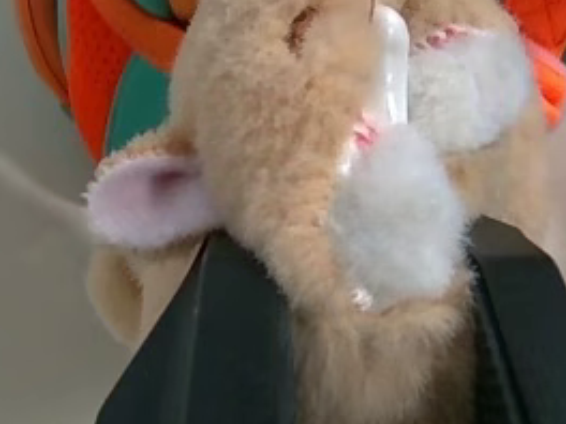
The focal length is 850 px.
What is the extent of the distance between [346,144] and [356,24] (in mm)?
16

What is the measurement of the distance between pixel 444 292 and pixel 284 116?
0.072 ft

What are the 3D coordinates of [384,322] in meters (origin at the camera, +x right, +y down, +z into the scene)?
(0.009, 0.009, 0.073)

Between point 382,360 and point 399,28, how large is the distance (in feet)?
0.122

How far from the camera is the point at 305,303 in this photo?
0.238ft

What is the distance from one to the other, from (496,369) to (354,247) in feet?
0.052

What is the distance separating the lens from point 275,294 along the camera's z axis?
0.239 ft

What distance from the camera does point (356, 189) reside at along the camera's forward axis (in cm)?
7.7

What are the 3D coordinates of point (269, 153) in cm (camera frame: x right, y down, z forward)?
(-0.1, -0.5, 7.8)

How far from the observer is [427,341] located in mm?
73

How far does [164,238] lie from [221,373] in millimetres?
22

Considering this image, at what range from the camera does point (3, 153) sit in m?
0.271

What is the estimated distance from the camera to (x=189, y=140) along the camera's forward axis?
3.43 inches

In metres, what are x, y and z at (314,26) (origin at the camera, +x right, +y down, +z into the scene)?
(0.003, -0.019, 0.086)

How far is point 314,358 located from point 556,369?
0.77 inches

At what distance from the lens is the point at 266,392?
0.065 metres

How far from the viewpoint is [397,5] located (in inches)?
3.65

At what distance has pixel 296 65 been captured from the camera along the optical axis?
8.2 cm
